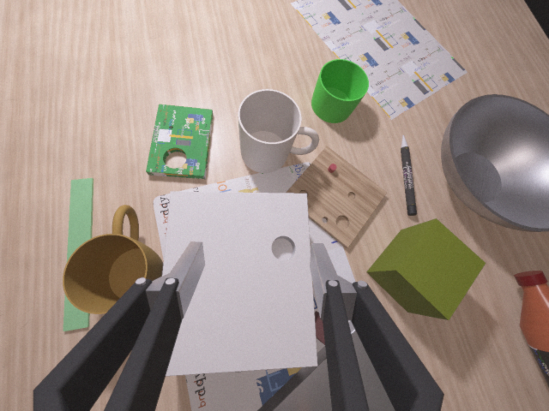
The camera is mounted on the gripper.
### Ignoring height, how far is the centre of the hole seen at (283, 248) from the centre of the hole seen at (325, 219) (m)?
Approx. 0.086 m.

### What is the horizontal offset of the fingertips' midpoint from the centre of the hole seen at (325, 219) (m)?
Approx. 0.122 m.

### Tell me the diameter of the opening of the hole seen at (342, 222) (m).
Approx. 0.020 m.

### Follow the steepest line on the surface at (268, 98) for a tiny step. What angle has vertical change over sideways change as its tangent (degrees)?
Approx. 89°.

